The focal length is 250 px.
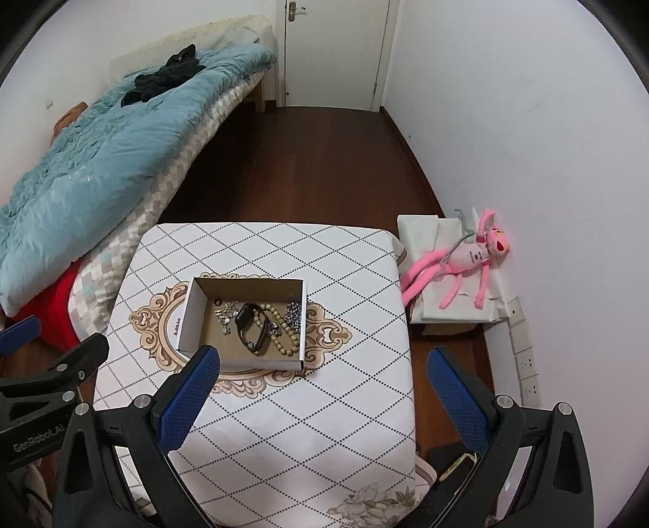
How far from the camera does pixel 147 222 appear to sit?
1.718 feet

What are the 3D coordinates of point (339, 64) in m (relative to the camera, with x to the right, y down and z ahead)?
(0.137, -1.740, 1.514)

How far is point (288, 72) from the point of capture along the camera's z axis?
5.137 ft

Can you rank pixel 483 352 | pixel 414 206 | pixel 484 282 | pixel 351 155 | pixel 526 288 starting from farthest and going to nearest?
pixel 351 155 → pixel 414 206 → pixel 483 352 → pixel 484 282 → pixel 526 288

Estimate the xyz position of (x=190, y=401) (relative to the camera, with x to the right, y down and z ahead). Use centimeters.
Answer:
(-5.0, 4.7, 7.6)

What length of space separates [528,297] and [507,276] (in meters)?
0.123

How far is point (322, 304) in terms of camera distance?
0.419 m

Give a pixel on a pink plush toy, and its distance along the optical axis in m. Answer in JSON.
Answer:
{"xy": [467, 256], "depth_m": 0.725}

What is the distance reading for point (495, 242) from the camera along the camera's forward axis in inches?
24.85

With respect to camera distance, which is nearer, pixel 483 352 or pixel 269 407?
pixel 269 407

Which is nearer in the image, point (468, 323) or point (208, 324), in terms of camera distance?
point (208, 324)

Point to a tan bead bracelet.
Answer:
(286, 329)

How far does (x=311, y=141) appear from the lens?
4.948 ft

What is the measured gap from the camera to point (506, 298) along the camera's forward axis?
26.13 inches

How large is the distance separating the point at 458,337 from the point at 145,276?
1.007 metres

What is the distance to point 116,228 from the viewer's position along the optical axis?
45.3cm

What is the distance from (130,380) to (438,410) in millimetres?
891

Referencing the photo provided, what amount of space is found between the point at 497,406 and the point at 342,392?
31.3cm

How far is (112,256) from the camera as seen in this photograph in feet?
1.399

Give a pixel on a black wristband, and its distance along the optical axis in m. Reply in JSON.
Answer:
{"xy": [252, 329], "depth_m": 0.384}
